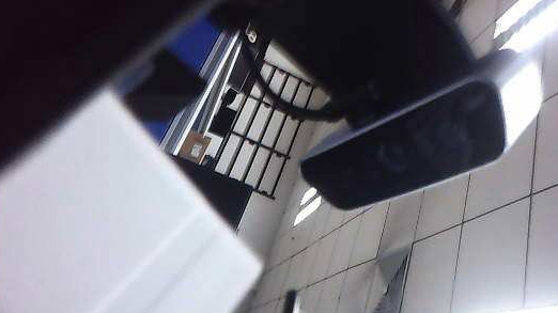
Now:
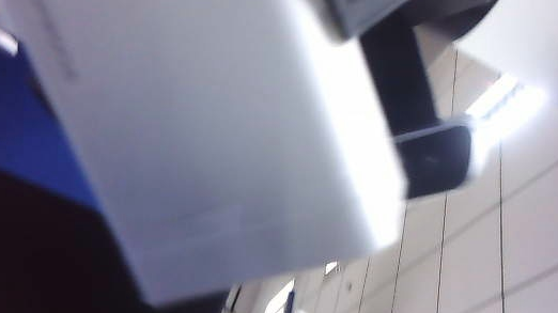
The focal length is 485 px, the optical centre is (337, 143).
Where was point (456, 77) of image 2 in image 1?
out of view
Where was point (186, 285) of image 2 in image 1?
moved
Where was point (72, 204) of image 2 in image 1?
hidden
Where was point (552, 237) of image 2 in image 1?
out of view
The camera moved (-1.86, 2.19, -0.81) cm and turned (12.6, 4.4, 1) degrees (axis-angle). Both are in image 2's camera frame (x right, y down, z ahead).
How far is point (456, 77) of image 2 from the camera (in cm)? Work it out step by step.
Same point in image 1: out of view, so can't triangulate
Estimated depth ≈ 361.9 cm
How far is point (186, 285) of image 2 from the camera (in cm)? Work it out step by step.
Same point in image 1: it moved, so can't triangulate
Estimated depth ≈ 7.8 cm
